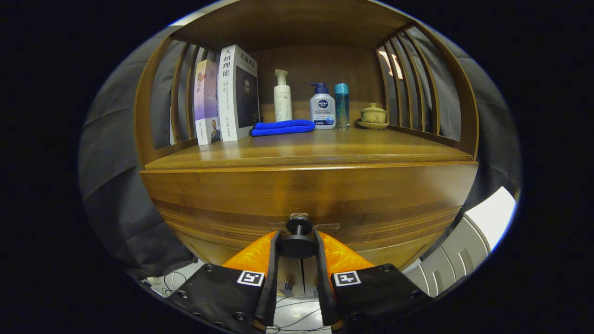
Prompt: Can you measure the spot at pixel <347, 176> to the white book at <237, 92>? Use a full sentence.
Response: Measured in 3D, the distance from the spot at pixel <347, 176> to the white book at <237, 92> is 30.0 centimetres.

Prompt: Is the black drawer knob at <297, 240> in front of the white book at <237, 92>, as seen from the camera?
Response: yes

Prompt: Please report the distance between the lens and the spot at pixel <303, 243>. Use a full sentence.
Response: The camera sees the spot at pixel <303, 243> at a depth of 11.4 centimetres.

